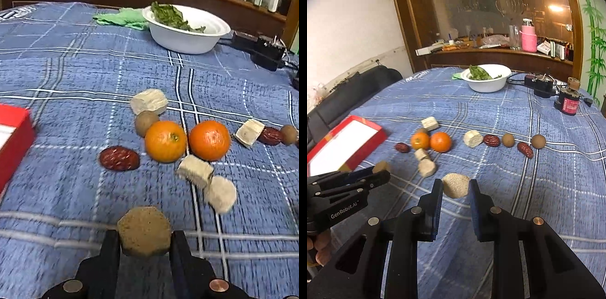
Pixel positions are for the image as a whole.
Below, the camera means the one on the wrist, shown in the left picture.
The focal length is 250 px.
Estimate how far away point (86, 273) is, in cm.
8.9
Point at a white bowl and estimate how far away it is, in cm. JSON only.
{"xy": [186, 39], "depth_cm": 33.5}
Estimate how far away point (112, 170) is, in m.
0.186
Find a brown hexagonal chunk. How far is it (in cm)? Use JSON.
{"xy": [143, 226], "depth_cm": 11.6}
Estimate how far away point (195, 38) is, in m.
0.331
